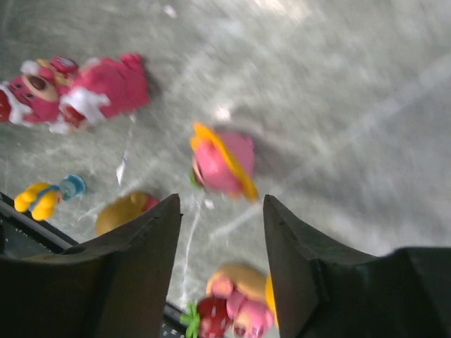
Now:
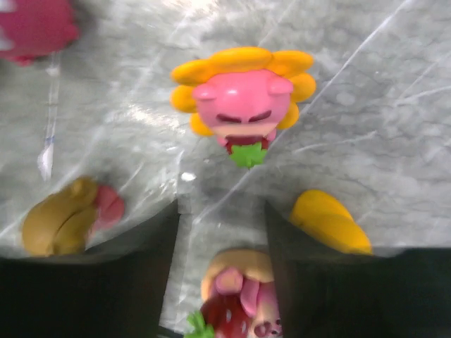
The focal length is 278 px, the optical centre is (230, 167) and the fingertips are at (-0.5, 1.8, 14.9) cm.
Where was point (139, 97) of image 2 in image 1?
[182, 143]
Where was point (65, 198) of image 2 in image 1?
[125, 204]
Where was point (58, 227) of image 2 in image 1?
[117, 220]
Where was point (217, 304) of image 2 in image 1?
[209, 301]
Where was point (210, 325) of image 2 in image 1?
[198, 314]
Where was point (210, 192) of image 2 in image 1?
[223, 218]
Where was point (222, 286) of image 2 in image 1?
[216, 289]
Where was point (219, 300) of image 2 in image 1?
[212, 299]
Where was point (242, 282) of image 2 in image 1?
[232, 290]
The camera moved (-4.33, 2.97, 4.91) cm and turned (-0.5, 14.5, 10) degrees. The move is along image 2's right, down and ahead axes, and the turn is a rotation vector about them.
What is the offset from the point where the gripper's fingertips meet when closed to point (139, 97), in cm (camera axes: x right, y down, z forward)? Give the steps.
In image 1: (182, 143)
Lens distortion: small
Without the rotation = (182, 143) rotated by (0.5, -14.5, -10) degrees = (101, 154)
Shift in y = 154 − 97 = 57 px
Pixels from centre = 154 − 167 = -13 px
Depth = (focal length × move down − pixels from centre × move ahead) / shift = (278 × 2.97 − (-13) × 4.91) / 57 = (825.66 − (-63.83)) / 57 = 889.49 / 57 = 15.6 cm
Right of the camera = (x − centre x) × depth / focal length = (139 − 230) × 15.6 / 278 = -5.1 cm
Down from the camera = (y − centre y) × depth / focal length = (97 − 167) × 15.6 / 278 = -3.9 cm
From the fingertips = (right, down, depth) − fingertips = (-5.1, -3.9, 15.6) − (-0.5, 1.8, 14.9) = (-4.6, -5.7, 0.7) cm
Would the fingertips close on that exact spot? no
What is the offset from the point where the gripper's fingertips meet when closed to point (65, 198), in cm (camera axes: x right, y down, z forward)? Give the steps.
In image 1: (125, 204)
Lens distortion: small
Without the rotation = (125, 204) rotated by (0.5, -14.5, -10) degrees = (44, 233)
Shift in y = 233 − 198 = 35 px
Pixels from centre = 233 − 167 = 66 px
Depth = (focal length × move down − pixels from centre × move ahead) / shift = (278 × 2.97 − 66 × 4.91) / 35 = (825.66 − 324.06) / 35 = 501.6 / 35 = 14.3 cm
Right of the camera = (x − centre x) × depth / focal length = (65 − 230) × 14.3 / 278 = -8.5 cm
Down from the camera = (y − centre y) × depth / focal length = (198 − 167) × 14.3 / 278 = 1.6 cm
From the fingertips = (right, down, depth) − fingertips = (-8.5, 1.6, 14.3) − (-0.5, 1.8, 14.9) = (-8.0, -0.2, -0.6) cm
Would the fingertips close on that exact spot? no
